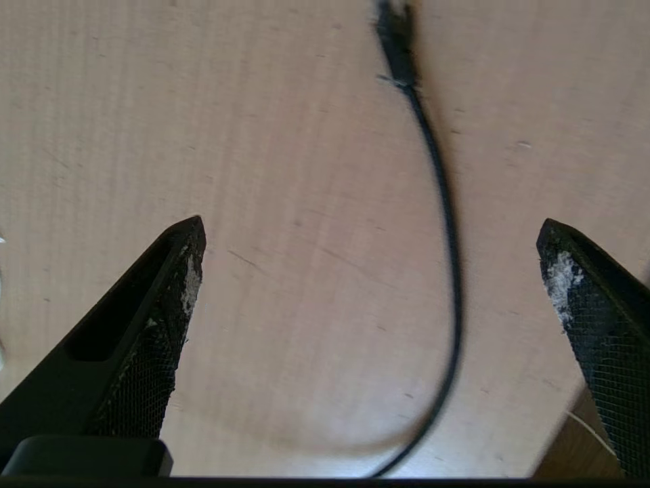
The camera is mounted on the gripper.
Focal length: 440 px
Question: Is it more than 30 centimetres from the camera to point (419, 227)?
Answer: No

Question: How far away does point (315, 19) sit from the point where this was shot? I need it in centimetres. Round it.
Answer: It's about 18 centimetres away.

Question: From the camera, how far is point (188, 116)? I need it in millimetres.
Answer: Somewhere near 209 millimetres.

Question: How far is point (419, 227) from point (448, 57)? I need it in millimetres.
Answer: Around 71 millimetres.

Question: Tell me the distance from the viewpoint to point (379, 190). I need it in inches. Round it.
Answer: 8 inches.

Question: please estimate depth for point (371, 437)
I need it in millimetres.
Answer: 242 millimetres, roughly.

